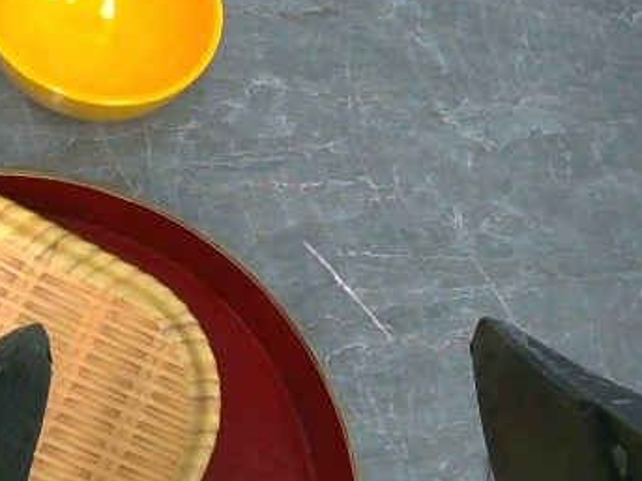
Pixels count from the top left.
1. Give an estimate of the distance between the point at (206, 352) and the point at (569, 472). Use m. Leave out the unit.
0.227
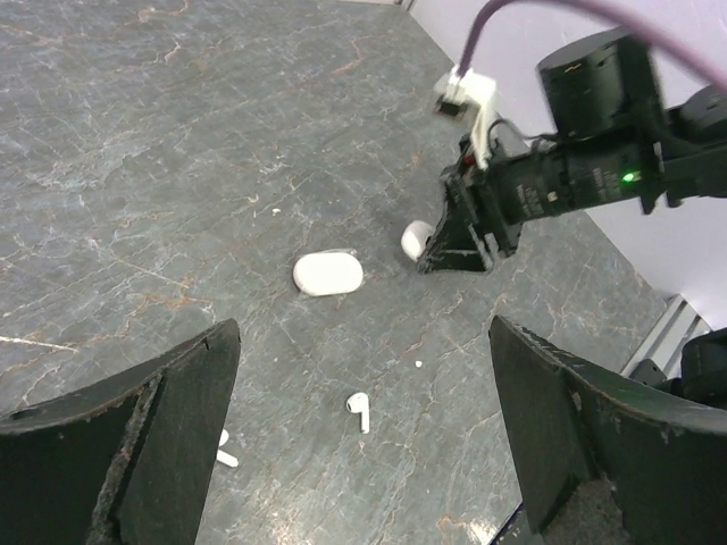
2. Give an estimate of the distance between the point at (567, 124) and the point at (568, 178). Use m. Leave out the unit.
0.043
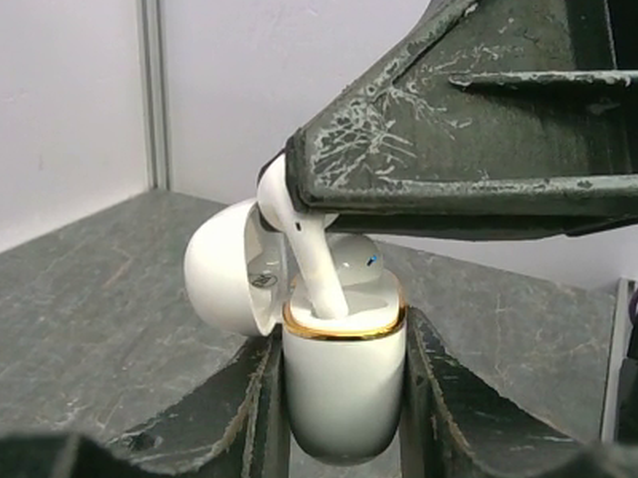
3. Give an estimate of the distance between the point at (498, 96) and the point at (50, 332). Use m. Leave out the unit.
0.609
